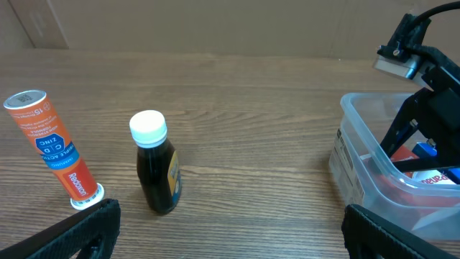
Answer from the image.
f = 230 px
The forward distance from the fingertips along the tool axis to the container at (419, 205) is 7 centimetres.
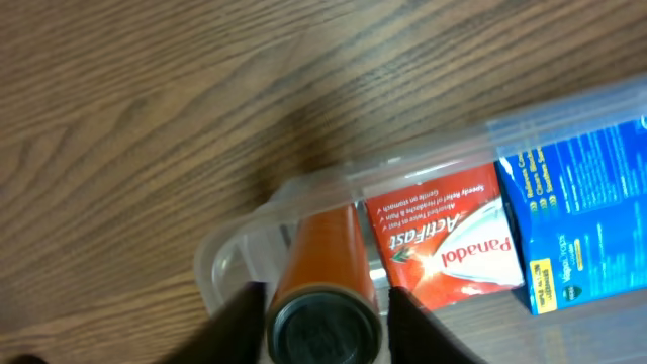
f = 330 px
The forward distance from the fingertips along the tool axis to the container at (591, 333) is 9 centimetres.
